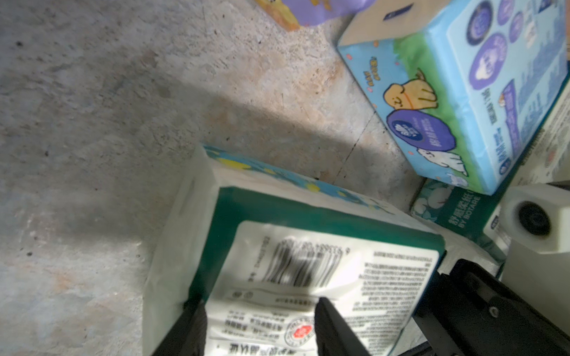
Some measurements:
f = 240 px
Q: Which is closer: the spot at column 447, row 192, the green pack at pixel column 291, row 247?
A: The green pack at pixel column 291, row 247 is nearer the lens.
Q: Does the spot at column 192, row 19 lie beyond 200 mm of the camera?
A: No
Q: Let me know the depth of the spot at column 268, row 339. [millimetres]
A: 101 mm, roughly.
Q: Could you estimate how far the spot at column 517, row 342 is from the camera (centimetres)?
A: About 14.5 cm.
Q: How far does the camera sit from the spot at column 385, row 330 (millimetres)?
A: Approximately 136 mm.
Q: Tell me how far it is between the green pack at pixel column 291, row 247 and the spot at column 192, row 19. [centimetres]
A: About 9.9 cm.
